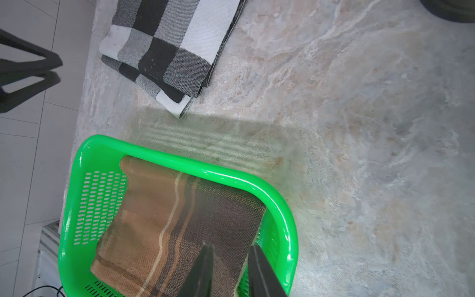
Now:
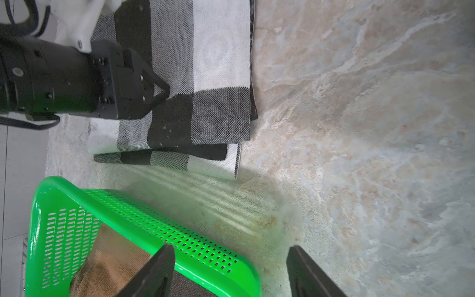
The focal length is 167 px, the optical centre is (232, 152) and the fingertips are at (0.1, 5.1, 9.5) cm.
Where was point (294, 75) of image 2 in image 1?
[290, 45]
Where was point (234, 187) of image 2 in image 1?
[246, 139]
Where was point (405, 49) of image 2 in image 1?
[369, 16]
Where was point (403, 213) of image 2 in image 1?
[382, 134]
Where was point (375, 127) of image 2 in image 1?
[354, 73]
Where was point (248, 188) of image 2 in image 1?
[258, 138]
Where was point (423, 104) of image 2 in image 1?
[386, 52]
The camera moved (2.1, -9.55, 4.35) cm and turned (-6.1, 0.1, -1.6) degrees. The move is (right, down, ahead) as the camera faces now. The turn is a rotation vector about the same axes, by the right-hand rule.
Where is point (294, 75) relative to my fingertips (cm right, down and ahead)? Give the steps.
Match in image 1: (290, 45)
Lens distortion: small, but non-square pixels can throw off triangulation
Estimated depth: about 20.2 cm
Right of the camera: about 7.5 cm
Down from the camera: about -8.8 cm
From the fingertips = (right, down, depth) - fingertips = (7.5, -8.8, 20.2) - (0.1, 5.1, 9.5) = (7.4, -13.9, 10.7) cm
Would closing now pinch that exact spot? no
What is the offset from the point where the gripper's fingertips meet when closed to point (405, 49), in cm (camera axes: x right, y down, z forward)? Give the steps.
Match in image 1: (369, 16)
Lens distortion: small, but non-square pixels can throw off triangulation
Estimated depth: about 16.2 cm
Right of the camera: about 16.9 cm
Down from the camera: about -9.4 cm
From the fingertips = (right, down, depth) - fingertips = (16.9, -9.4, 16.2) - (0.1, 5.1, 9.5) = (16.8, -14.5, 6.7) cm
Would closing now pinch that exact spot? no
